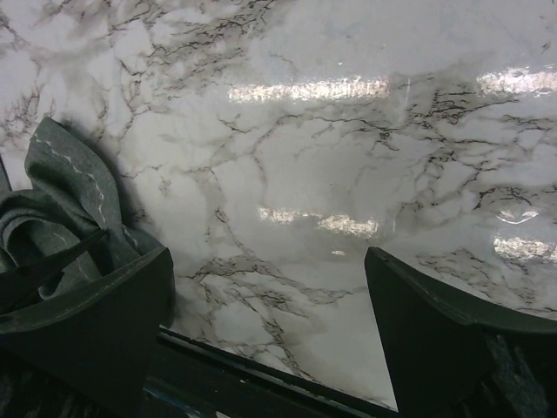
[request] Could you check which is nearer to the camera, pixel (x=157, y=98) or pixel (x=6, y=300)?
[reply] pixel (x=6, y=300)
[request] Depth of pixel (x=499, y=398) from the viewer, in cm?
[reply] 6.3 cm
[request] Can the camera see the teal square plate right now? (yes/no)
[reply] no
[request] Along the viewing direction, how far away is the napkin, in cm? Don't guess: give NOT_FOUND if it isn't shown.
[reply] 31.8 cm
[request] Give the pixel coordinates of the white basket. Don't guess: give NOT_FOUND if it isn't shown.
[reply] NOT_FOUND
